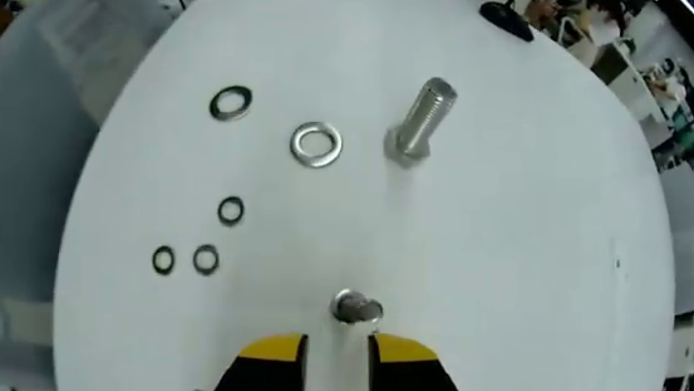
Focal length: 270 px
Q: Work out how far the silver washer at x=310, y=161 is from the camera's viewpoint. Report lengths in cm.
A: 16.9 cm
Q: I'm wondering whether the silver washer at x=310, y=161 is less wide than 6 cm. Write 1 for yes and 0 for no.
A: 1
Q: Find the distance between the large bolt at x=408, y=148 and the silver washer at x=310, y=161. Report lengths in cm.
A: 6.4 cm
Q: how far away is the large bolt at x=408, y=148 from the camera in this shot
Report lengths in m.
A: 0.162 m
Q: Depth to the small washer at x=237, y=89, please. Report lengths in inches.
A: 7.2 in
